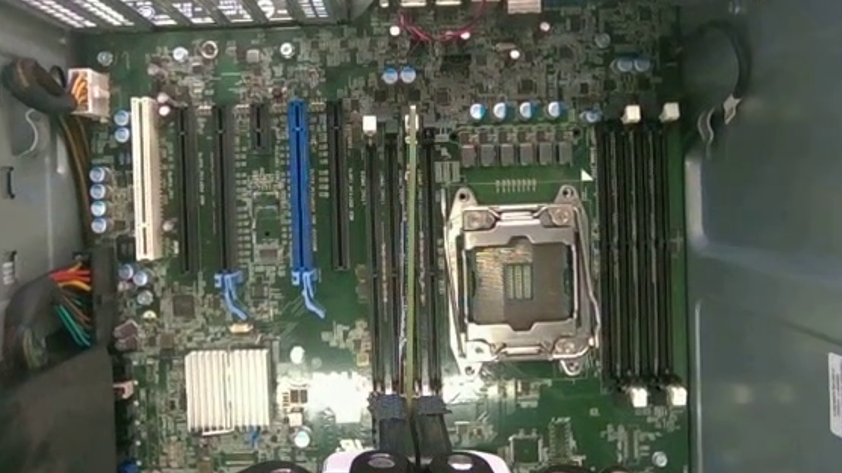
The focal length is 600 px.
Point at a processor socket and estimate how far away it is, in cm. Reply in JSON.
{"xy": [519, 257], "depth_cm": 31.8}
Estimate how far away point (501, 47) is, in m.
0.32
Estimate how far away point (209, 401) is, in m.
0.32
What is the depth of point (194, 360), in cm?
31.9
